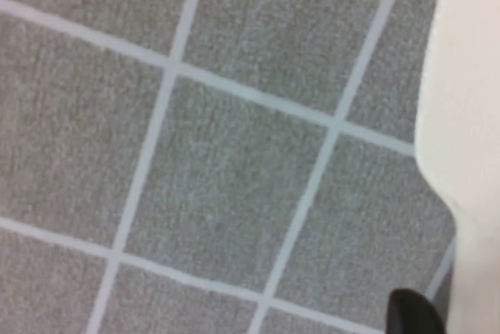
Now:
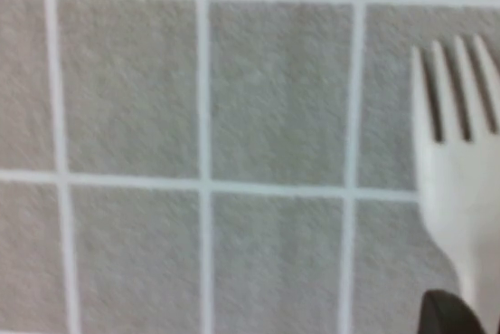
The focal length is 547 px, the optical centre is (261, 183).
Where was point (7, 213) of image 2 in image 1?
out of view
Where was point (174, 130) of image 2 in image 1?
out of view
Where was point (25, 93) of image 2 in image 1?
out of view
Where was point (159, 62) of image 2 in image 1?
out of view
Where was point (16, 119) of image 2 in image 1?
out of view
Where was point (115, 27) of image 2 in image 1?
out of view
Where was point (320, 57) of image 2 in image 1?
out of view
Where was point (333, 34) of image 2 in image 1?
out of view
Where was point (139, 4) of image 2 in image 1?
out of view
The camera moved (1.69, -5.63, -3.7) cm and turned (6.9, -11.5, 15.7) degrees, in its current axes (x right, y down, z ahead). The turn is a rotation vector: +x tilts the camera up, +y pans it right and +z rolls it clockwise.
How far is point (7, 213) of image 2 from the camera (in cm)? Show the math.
Same point in image 1: out of view, so can't triangulate
Depth by eye ~ 15.6 cm
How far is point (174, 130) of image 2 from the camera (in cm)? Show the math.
Same point in image 1: out of view, so can't triangulate
Depth by eye ~ 14.7 cm
